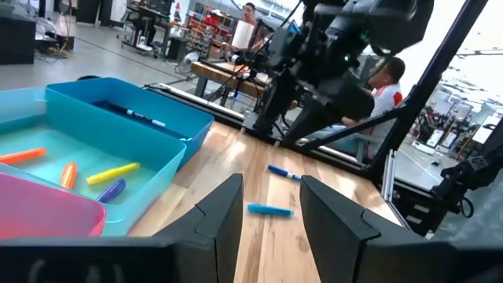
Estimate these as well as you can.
Operator question: is the yellow highlighter seen at x=112, y=173 to the gripper's left in this view? -> yes
What's the end-effector-frame vertical offset between the gripper's line and the purple highlighter seen at x=108, y=195? -> down by 116 millimetres
From this vantage point, how far off is the yellow highlighter seen at x=112, y=173? -> 361 millimetres
distance left right from fingers to the purple highlighter seen at x=108, y=195? -> left by 195 millimetres
Would the gripper still be short of the purple highlighter seen at x=108, y=195 after advancing 270 millimetres in the direction it points? -> no
